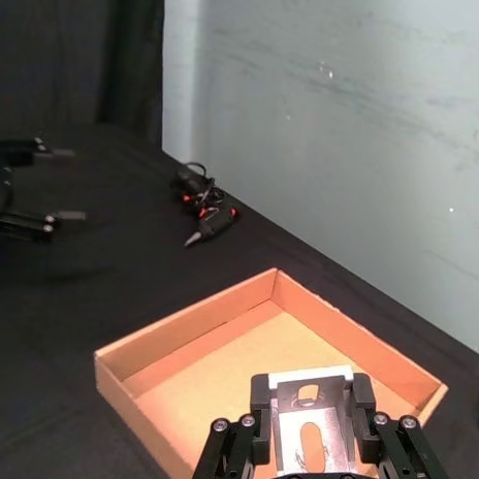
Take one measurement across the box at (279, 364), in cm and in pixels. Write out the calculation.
Physical span ≈ 22.7 cm
Endpoints: (117, 411), (376, 337)
Span in the image = √((376 − 117)² + (411 − 337)²) = 269 px
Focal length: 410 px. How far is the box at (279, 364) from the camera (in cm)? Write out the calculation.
Depth = focal length × physical span / span in the image = 410 × 22.7 / 269 = 34.6 cm
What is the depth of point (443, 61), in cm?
64.6
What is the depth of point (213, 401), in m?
0.328
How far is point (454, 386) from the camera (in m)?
0.400
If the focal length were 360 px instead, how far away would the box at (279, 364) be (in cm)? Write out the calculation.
Depth = focal length × physical span / span in the image = 360 × 22.7 / 269 = 30.4 cm
